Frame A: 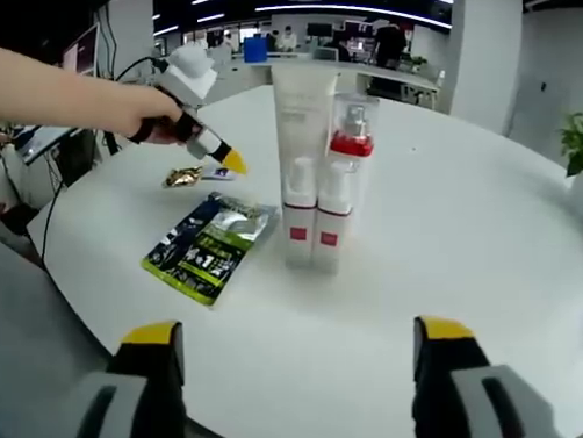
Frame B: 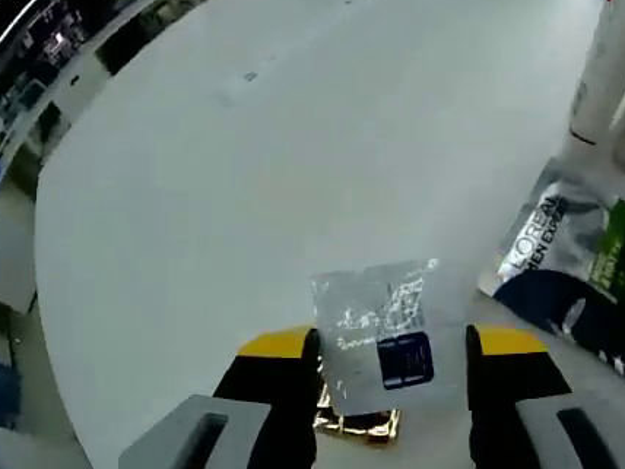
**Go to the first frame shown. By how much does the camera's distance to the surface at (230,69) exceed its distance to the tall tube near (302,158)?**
Approx. 2182 mm

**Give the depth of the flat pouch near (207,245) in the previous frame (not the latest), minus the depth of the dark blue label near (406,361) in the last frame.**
154 mm

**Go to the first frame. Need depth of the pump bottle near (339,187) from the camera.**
Approx. 187 mm

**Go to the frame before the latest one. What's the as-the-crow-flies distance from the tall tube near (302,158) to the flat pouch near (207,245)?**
Approx. 155 mm

